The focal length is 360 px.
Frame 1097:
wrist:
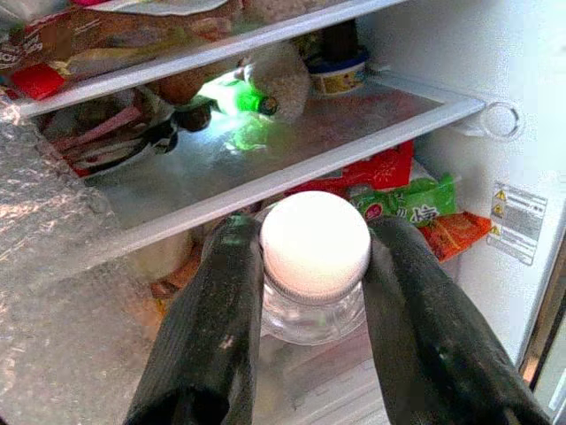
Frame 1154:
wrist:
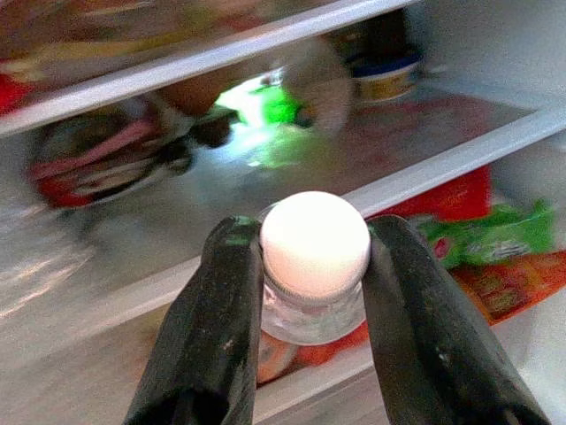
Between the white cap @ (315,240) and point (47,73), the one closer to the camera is the white cap @ (315,240).
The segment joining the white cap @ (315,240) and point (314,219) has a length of 0.6 cm.
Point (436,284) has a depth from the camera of 6.6 cm.
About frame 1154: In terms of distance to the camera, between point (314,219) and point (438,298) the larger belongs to point (314,219).
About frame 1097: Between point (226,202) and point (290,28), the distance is 18.7 cm.
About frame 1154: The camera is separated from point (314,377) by 43.2 cm.
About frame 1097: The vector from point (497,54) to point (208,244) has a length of 47.1 cm.
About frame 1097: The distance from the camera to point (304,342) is 11.0 cm.
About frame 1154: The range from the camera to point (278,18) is 20.2 cm.
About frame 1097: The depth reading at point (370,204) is 51.7 cm.
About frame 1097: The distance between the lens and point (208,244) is 8.6 cm.
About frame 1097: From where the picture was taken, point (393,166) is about 50.7 cm away.
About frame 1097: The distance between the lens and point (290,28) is 31.6 cm.
